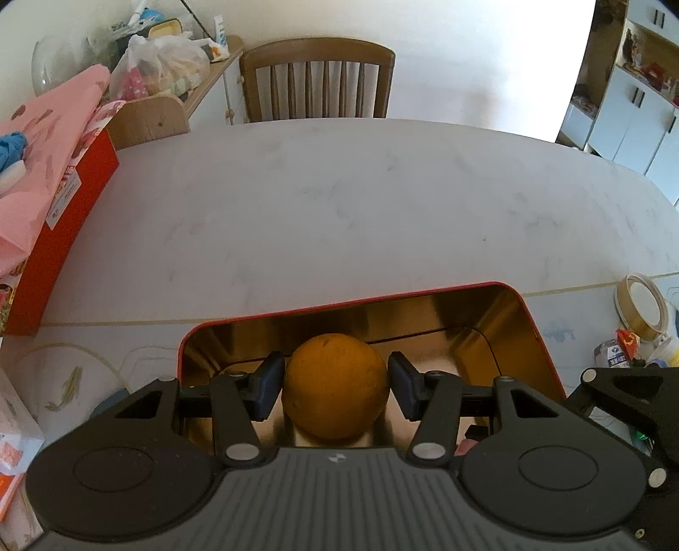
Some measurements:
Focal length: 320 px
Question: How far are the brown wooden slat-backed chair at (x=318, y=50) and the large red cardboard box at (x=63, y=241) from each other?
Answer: around 33.0 inches

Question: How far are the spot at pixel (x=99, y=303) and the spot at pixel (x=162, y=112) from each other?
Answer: around 12.1 inches

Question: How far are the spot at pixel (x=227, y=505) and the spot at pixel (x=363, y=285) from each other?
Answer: around 7.9 inches

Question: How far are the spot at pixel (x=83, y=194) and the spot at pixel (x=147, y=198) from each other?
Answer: around 3.5 inches

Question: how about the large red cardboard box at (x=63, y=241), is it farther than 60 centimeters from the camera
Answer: no

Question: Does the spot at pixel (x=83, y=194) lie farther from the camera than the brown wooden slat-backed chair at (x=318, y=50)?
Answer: no

